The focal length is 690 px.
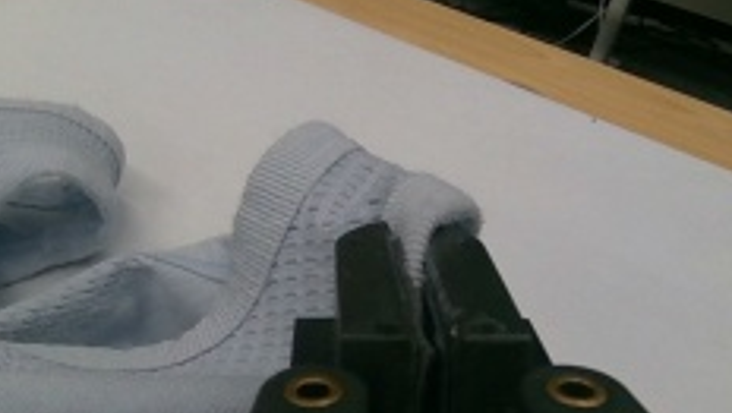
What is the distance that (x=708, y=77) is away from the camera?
184.0cm

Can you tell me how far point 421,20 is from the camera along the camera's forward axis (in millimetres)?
450

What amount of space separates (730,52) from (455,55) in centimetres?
183.8

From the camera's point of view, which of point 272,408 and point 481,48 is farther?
point 481,48

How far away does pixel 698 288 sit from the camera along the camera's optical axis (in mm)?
266

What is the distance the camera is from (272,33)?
373mm

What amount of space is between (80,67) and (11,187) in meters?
0.137

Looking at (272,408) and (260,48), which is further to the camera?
(260,48)

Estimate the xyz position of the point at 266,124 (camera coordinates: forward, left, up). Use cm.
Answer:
(31.1, 4.5, 3.7)

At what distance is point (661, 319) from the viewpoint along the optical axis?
0.251 meters

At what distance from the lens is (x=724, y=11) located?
5.037 ft

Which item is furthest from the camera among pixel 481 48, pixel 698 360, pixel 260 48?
pixel 481 48

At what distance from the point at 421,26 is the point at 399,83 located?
0.359ft

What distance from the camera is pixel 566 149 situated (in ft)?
1.063

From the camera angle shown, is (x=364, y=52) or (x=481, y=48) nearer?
(x=364, y=52)

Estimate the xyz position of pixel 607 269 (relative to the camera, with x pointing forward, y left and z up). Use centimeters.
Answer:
(26.7, -9.3, -2.5)

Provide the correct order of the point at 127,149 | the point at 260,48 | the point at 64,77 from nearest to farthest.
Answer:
1. the point at 127,149
2. the point at 64,77
3. the point at 260,48

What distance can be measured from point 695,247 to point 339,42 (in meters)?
0.204

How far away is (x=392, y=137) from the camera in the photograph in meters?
0.316

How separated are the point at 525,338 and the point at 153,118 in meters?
0.259

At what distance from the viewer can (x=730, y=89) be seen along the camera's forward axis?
1.807 meters

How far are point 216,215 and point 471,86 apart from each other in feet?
0.525

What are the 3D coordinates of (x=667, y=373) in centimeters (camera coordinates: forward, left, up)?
(23.3, -10.2, -5.7)
